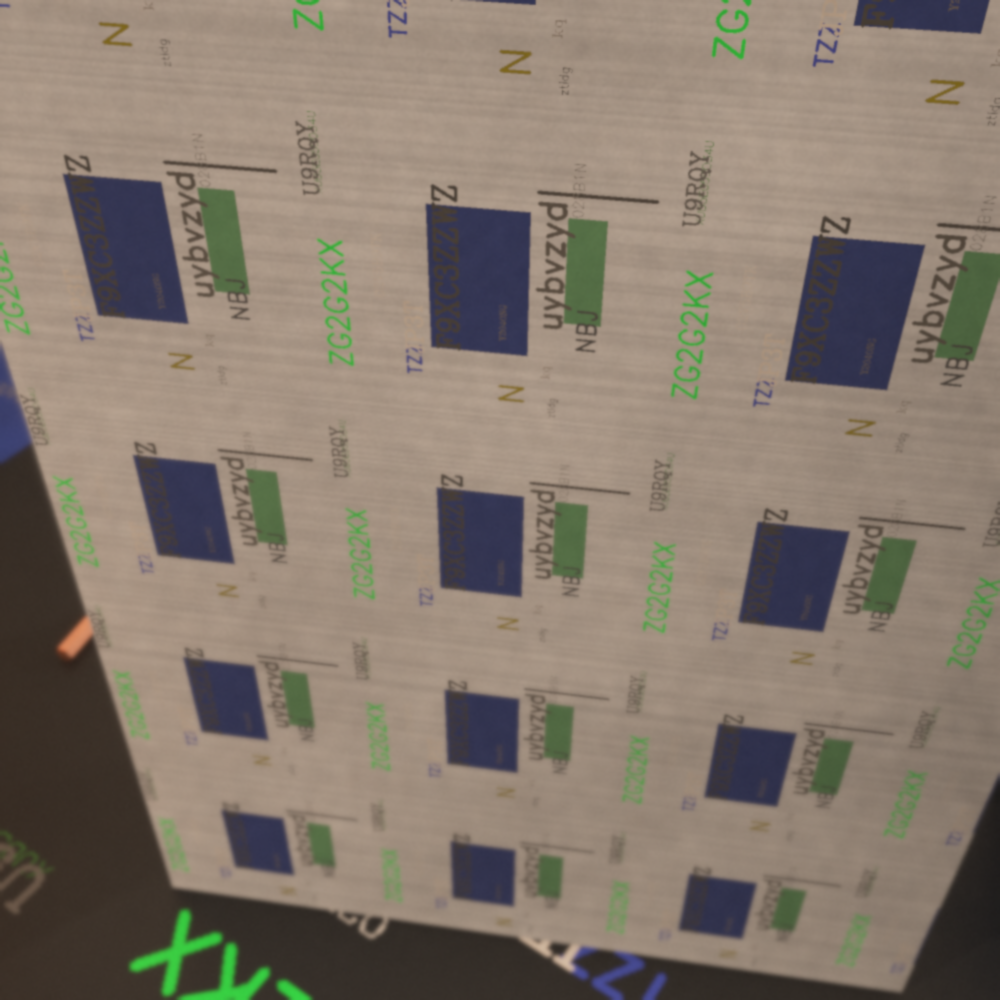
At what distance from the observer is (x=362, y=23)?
18.7 cm

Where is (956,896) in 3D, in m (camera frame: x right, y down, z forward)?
(0.131, 0.114, 0.367)

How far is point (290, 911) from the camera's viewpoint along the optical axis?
1.190 ft

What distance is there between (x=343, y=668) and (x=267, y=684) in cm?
2.1

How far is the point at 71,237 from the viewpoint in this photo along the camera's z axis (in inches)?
8.66

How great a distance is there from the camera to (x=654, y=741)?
0.947 ft

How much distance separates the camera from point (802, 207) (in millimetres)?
196

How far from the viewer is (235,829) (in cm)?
34.1

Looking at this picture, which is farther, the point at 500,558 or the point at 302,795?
the point at 302,795

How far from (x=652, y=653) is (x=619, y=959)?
0.13m

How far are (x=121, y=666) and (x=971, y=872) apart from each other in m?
0.25

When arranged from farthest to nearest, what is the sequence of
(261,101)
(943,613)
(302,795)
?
(302,795)
(943,613)
(261,101)

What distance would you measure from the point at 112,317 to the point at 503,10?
0.09m

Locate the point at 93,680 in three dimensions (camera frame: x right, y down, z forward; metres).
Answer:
(-0.134, 0.060, 0.424)

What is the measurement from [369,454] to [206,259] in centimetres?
4.8

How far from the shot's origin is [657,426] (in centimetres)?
22.8

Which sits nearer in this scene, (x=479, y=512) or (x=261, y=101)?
(x=261, y=101)

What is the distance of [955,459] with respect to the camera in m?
0.22

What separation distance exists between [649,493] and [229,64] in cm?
10.5

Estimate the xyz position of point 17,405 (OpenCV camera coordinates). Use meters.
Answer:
(-0.200, -0.039, 0.531)

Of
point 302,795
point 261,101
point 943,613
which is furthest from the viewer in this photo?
point 302,795

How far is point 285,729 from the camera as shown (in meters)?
0.31

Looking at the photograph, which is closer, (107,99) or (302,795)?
(107,99)
